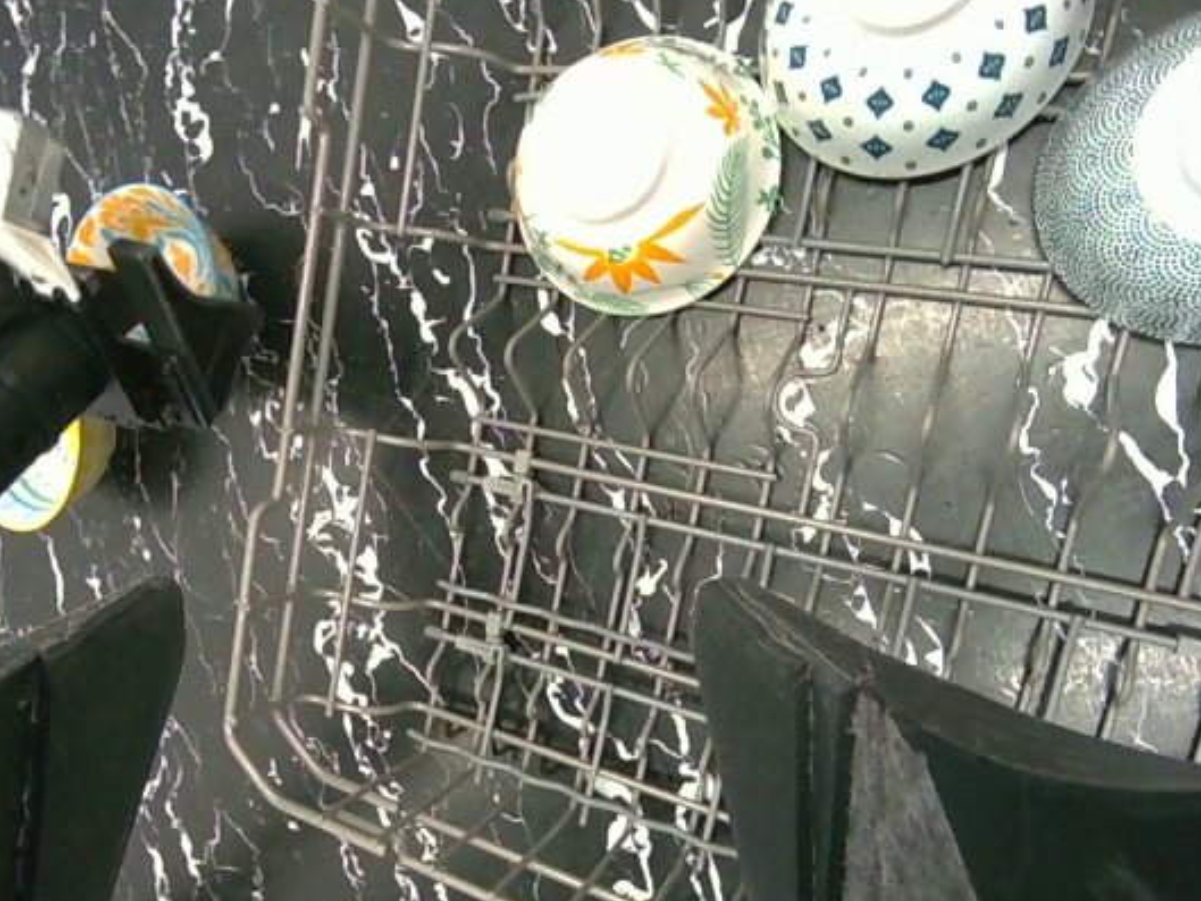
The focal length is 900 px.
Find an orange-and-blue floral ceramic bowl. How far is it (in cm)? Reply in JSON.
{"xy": [645, 187], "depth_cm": 34.5}
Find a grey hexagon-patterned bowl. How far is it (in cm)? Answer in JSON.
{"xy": [1129, 262], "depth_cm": 29.4}
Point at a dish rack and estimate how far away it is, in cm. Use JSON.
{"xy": [891, 432], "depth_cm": 37.1}
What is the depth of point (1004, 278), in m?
0.346
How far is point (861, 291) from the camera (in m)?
0.371
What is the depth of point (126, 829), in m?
0.124
